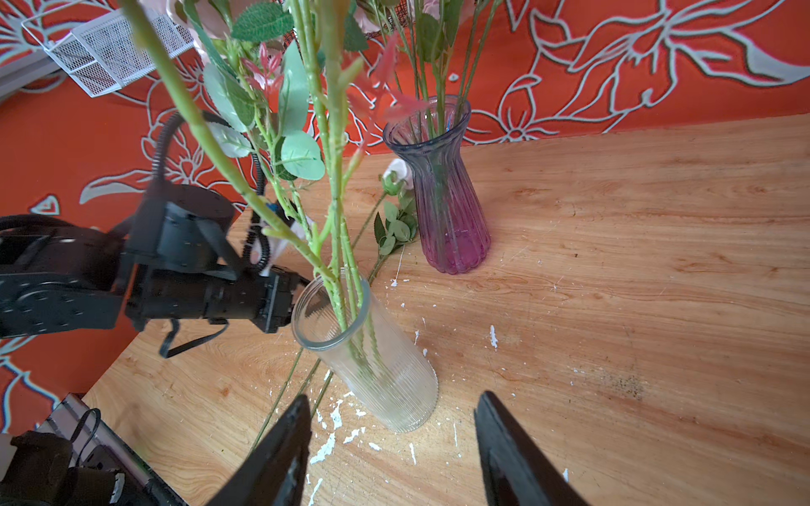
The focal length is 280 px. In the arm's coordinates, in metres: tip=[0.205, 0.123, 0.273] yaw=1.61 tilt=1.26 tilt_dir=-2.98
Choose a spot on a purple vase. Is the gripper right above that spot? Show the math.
Purple vase: pixel (454, 232)
Spot straight below the gripper: (488, 490)
Error right in the picture ≈ 0.023 m, after correcting for the viewing angle (in raw pixels, the point is left of the landing spot)
Error up in the picture ≈ 0.247 m
Picture right, in the arm's axes = (cos(yaw), sin(yaw)) = (cos(1.61), sin(1.61)) = (-0.039, 0.999)
Picture up, in the arm's axes = (-sin(yaw), cos(yaw)) = (-0.999, -0.039)
Move = error right × picture right + error up × picture up = 0.023 × (-0.039, 0.999) + 0.247 × (-0.999, -0.039) = (-0.248, 0.013) m
New position = tip + move = (0.205, 0.123) + (-0.248, 0.013) = (-0.043, 0.136) m
Length of the move = √((-0.248)² + 0.013²) = 0.248 m
Lined up (within 0.02 m)? 0.248 ≥ 0.02, so no
